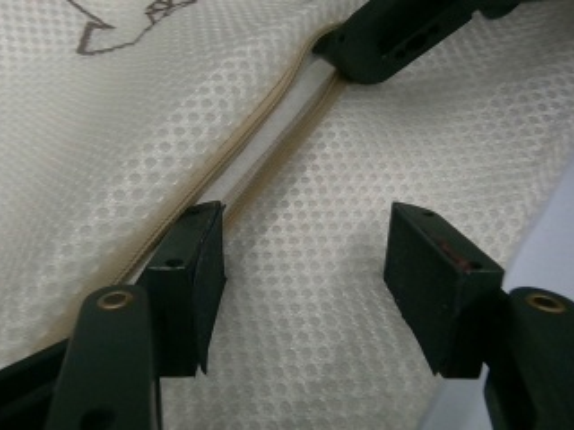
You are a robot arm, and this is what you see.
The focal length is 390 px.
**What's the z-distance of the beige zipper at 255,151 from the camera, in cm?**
11.2 cm

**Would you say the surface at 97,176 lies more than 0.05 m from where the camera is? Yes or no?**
yes

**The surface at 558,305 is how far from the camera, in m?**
0.065 m

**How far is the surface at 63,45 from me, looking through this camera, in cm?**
14.6 cm

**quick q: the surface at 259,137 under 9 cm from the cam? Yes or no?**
no

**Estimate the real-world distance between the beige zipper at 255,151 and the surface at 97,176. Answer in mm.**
44 mm

